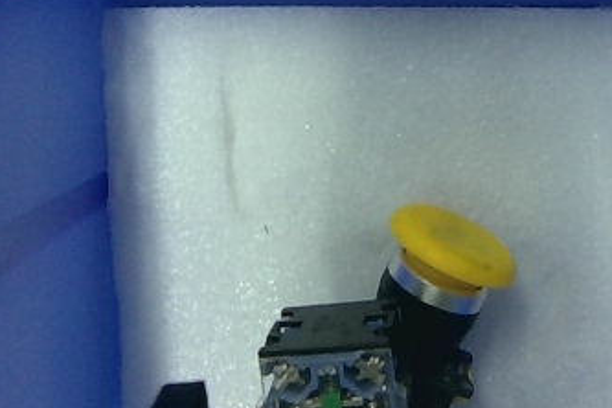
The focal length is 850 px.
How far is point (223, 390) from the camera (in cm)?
26.6
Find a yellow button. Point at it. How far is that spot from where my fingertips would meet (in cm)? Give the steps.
Where the fingertips would meet: at (462, 399), depth ≈ 16.0 cm
Yellow button: at (447, 245), depth ≈ 22.8 cm
Forward = object depth − fingertip depth = 22.8 − 16.0 = 6.8 cm
Right of the fingertips ≈ 0.1 cm
Down from the fingertips ≈ -1.7 cm
Straight-line distance = √(forward² + right² + down²) = √(6.8² + 0.1² + (-1.7)²) = 7.0 cm
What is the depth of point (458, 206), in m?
0.259
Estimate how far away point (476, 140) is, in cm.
25.7
